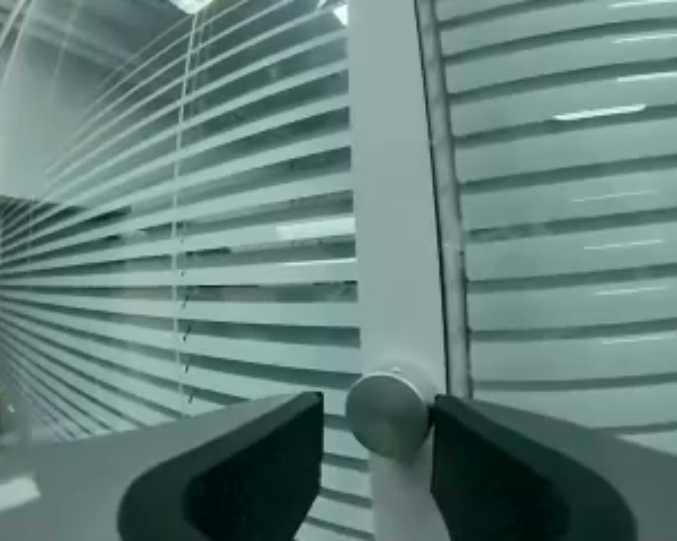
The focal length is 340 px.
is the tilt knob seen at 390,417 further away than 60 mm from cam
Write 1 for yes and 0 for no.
1

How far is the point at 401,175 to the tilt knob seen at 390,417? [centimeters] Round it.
8 cm.

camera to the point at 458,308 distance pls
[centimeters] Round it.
13 cm.

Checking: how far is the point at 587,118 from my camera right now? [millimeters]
100 mm.

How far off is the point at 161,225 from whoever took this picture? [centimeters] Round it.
25 cm.

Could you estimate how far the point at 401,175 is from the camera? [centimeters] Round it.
12 cm.

